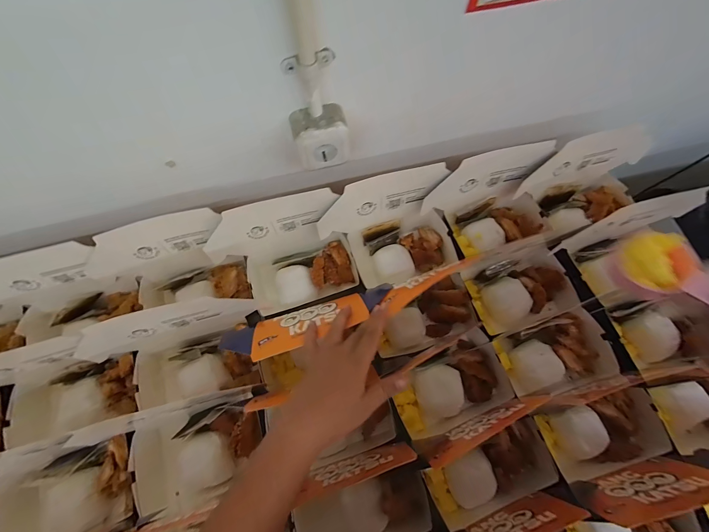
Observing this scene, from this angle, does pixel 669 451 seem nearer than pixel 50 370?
Yes

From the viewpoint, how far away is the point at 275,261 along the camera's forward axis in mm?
597

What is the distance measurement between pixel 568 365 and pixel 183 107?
79.9 cm

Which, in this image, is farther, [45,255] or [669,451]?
[45,255]

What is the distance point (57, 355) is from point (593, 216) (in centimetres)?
98.0

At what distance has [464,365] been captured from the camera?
50.9 centimetres

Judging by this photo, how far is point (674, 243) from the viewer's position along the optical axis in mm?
262

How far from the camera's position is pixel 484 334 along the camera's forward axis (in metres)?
0.502

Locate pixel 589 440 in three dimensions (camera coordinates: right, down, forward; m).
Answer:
(0.358, 0.267, 0.454)

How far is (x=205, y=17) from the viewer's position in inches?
18.75

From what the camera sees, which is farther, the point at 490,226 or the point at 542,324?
the point at 490,226

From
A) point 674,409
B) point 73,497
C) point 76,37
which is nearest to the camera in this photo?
point 76,37

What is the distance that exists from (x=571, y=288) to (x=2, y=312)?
3.249ft

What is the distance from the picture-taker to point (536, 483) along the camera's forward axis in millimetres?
453

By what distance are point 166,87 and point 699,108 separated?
1372 mm

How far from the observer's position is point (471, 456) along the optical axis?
0.466 metres

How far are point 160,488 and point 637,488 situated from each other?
671mm

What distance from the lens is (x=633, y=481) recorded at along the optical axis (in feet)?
1.288

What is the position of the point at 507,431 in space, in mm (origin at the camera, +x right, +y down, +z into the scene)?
(239, 260, 467)

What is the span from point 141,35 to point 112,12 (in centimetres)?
3.6

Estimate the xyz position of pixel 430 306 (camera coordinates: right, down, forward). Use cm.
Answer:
(14.6, 7.7, 56.8)

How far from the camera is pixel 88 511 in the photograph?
17.72 inches

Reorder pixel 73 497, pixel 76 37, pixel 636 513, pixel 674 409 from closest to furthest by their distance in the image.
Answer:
pixel 636 513
pixel 76 37
pixel 73 497
pixel 674 409
